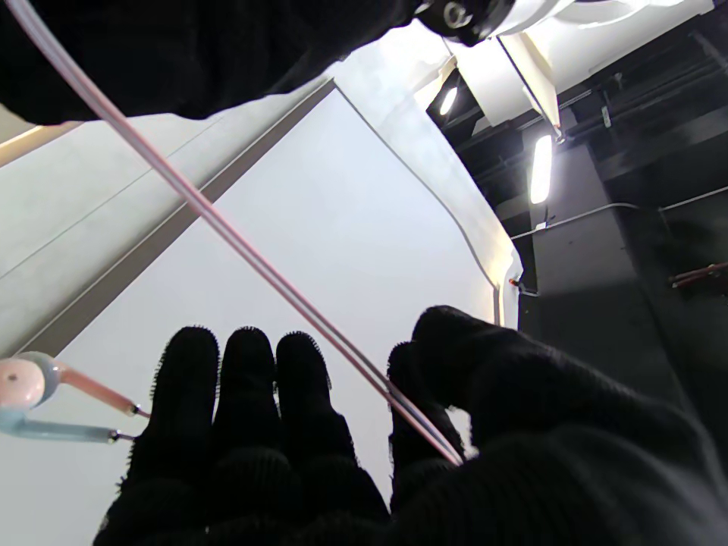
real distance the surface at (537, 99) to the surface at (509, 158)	286.4 cm
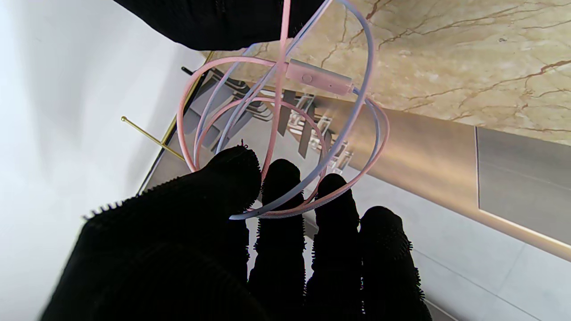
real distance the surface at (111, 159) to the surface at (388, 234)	169.1 cm
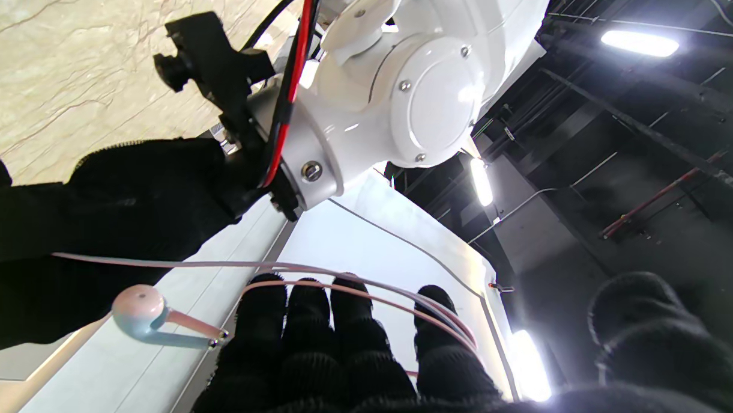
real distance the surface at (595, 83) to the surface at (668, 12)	83.9 cm
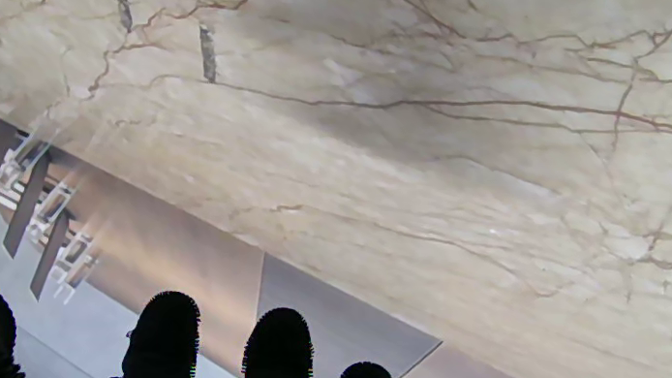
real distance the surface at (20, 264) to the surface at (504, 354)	57.2 cm
